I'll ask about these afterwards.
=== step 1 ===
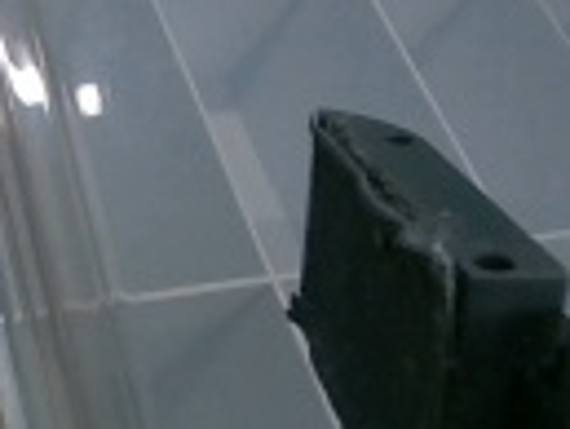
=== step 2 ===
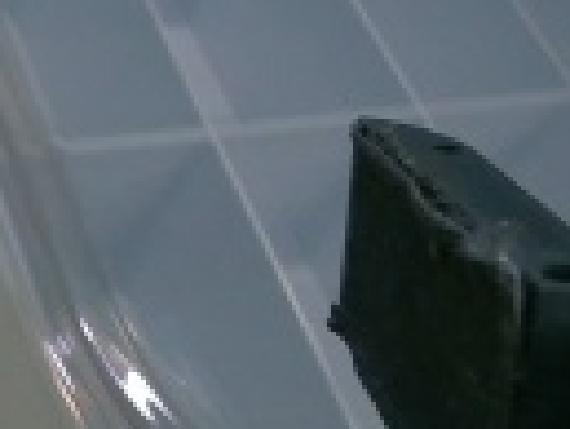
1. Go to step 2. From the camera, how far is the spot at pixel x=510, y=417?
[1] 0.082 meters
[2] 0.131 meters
1
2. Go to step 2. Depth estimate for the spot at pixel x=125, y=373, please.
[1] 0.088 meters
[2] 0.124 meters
2
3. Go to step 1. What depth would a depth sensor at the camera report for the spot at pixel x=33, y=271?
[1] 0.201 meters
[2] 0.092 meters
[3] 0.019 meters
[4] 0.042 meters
2
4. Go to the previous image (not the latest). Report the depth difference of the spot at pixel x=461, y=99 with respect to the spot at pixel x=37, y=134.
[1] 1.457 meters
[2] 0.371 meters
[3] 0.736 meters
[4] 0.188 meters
4
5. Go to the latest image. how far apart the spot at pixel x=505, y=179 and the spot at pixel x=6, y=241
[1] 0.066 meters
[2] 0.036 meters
1
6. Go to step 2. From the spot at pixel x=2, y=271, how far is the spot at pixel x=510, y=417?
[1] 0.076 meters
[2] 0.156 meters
1
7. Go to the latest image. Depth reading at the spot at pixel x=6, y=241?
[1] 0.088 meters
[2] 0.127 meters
2
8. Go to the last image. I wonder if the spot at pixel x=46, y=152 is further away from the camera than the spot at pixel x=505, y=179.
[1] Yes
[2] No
1
